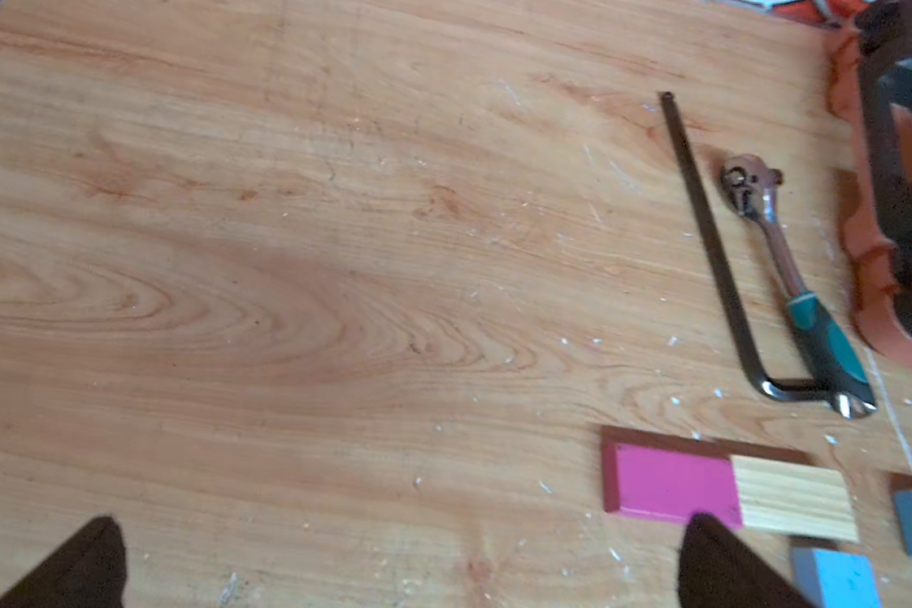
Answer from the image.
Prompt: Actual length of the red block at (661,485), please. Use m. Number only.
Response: 0.064

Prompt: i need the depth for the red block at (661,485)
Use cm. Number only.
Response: 25.1

